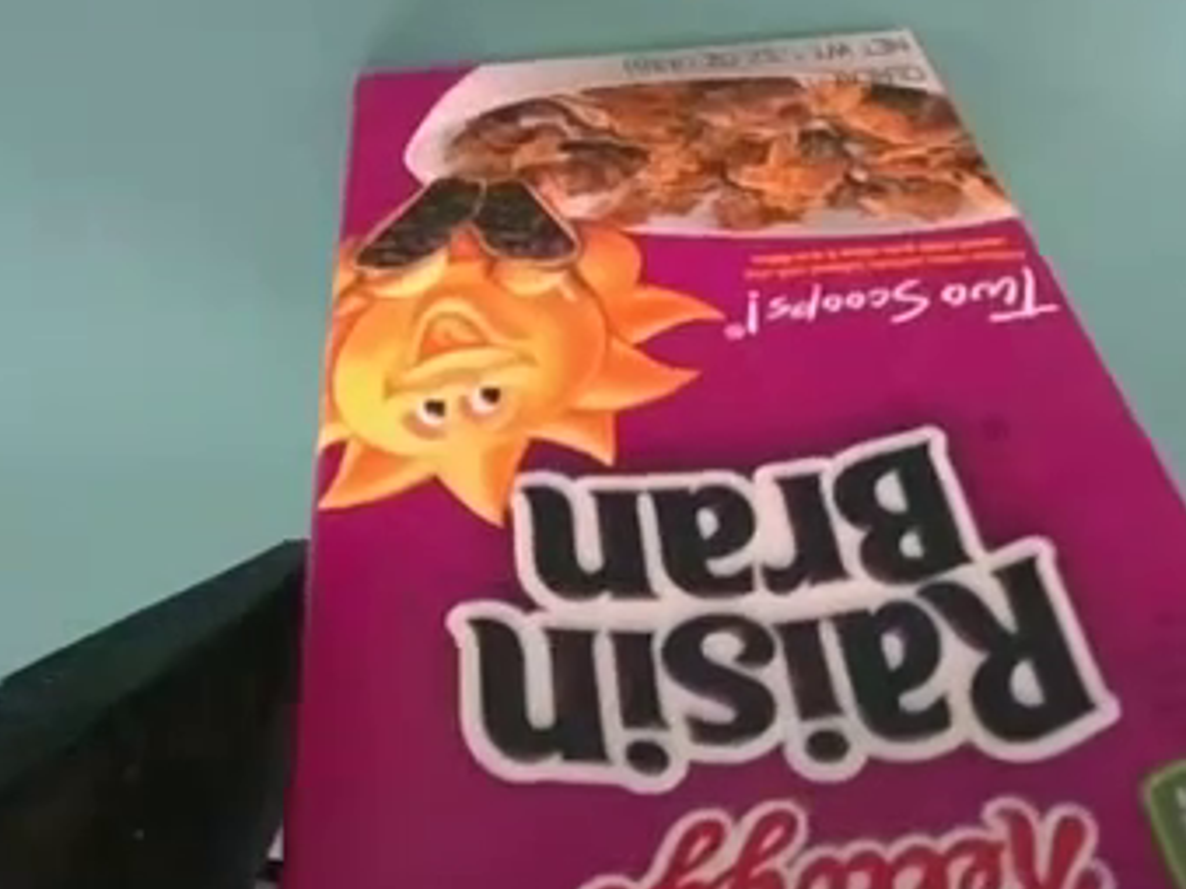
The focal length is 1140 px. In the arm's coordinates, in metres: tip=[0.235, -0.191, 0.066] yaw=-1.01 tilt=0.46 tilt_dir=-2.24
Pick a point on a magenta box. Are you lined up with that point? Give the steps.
Magenta box: pixel (792, 624)
Where the gripper would land: (648, 188)
Error right in the image ~ -0.005 m (measured parallel to the ground, though from here the point appears right of the landing spot)
Error up in the image ~ 0.023 m (measured parallel to the ground, though from here the point appears below the landing spot)
Image right, in the arm's axes = (cos(yaw), sin(yaw)) = (cos(-1.01), sin(-1.01)) = (0.532, -0.847)
Image up, in the arm's axes = (-sin(yaw), cos(yaw)) = (0.847, 0.532)
Move = error right * image right + error up * image up = -0.005 * (0.532, -0.847) + 0.023 * (0.847, 0.532) = (0.017, 0.016) m
New position = tip + move = (0.235, -0.191) + (0.017, 0.016) = (0.252, -0.175) m
Distance to move = sqrt(0.017**2 + 0.016**2) = 0.023 m
Lined up (within 0.02 m)? 0.023 >= 0.02, so no
